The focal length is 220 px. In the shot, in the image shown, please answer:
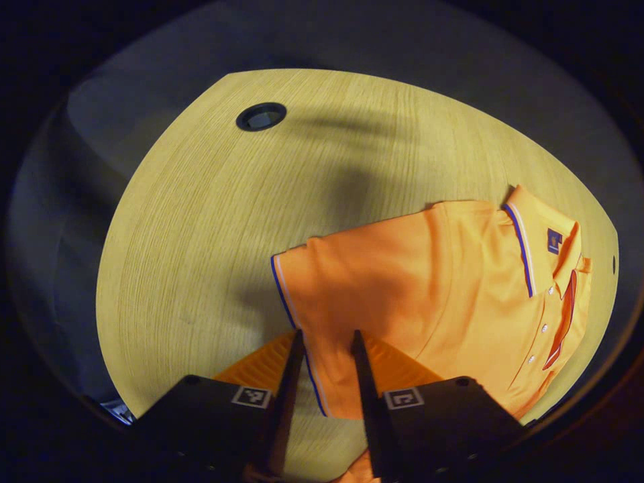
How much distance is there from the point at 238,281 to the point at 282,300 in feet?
0.129

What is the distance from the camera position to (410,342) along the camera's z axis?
13.9 centimetres

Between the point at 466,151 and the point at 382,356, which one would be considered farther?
the point at 466,151

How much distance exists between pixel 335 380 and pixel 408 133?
26.6 cm

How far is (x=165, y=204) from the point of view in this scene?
0.175 metres

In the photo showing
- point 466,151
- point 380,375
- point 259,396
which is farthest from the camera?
point 466,151

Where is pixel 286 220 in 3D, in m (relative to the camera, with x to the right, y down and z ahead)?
(-0.028, -0.019, 0.167)

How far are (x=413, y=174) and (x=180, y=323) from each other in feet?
0.854

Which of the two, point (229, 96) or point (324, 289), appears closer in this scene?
point (324, 289)

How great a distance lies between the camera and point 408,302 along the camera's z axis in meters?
0.147

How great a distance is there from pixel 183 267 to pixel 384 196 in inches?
7.35

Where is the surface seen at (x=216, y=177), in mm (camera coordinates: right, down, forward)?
(-100, -70, 178)

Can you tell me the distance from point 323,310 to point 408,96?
283 millimetres

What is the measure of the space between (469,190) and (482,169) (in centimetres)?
4.6

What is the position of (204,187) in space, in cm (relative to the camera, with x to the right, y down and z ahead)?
(-11.1, -5.9, 17.6)

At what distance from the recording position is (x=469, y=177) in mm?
173

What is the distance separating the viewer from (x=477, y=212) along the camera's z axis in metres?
0.161

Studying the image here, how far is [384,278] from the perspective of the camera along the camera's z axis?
153 mm

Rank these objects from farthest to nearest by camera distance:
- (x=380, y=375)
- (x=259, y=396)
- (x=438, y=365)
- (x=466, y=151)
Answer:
(x=466, y=151) → (x=438, y=365) → (x=380, y=375) → (x=259, y=396)

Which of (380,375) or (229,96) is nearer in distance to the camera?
(380,375)

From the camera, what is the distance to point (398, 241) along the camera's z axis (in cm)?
15.8

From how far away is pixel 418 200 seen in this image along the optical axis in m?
0.169

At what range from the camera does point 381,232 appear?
0.160 m
